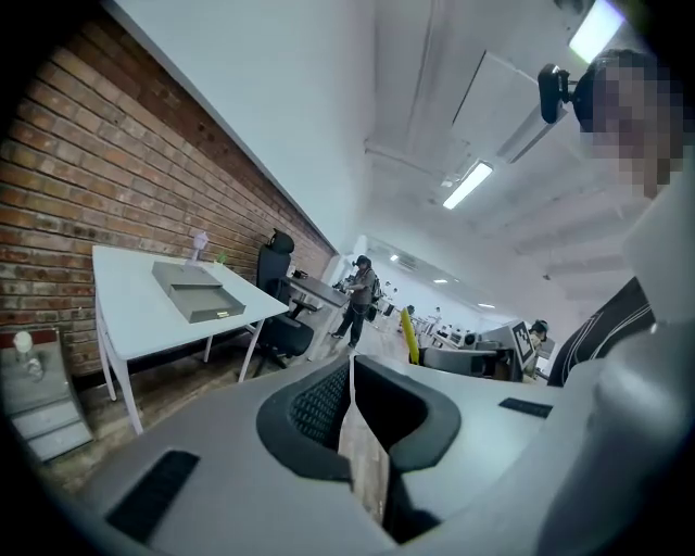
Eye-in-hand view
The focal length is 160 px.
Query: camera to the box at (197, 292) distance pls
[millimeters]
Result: 457 millimeters.
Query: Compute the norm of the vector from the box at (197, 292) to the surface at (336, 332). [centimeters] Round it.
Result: Close to 267 centimeters.
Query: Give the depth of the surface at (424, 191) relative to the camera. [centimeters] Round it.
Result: 268 centimeters.
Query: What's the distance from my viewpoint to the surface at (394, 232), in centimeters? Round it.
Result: Approximately 365 centimeters.
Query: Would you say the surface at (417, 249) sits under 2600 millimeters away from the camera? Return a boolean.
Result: False
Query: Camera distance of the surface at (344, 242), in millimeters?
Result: The depth is 3393 millimeters.
